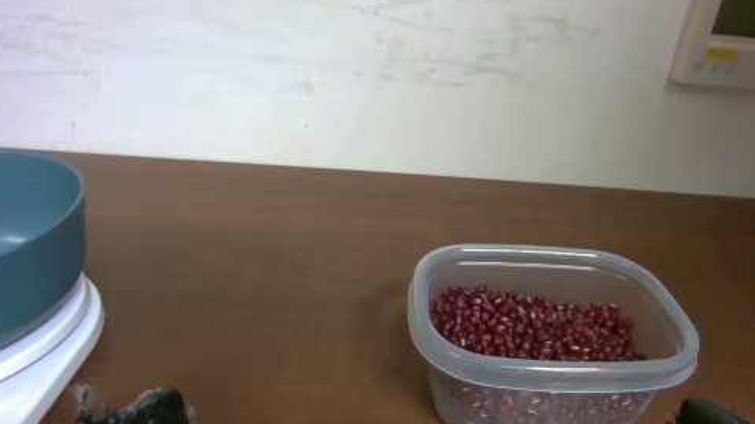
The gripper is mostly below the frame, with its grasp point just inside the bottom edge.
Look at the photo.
Forward distance along the gripper's axis, fingertips to the white scale at (x=0, y=392)? about 13.1 centimeters
I'm aiming for the white scale at (x=0, y=392): left or right from here? left
